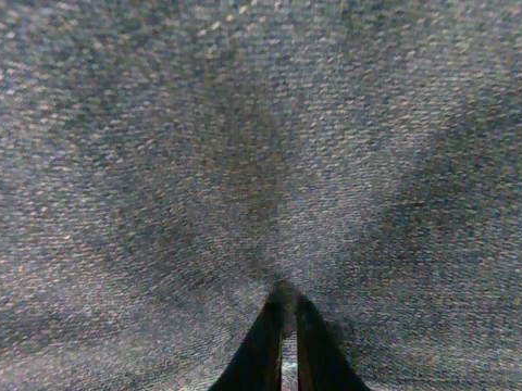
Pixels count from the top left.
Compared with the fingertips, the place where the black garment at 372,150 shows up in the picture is higher.
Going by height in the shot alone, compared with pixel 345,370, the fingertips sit higher.
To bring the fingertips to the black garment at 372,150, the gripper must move 1.7cm right, 4.9cm up and 0.1cm back.
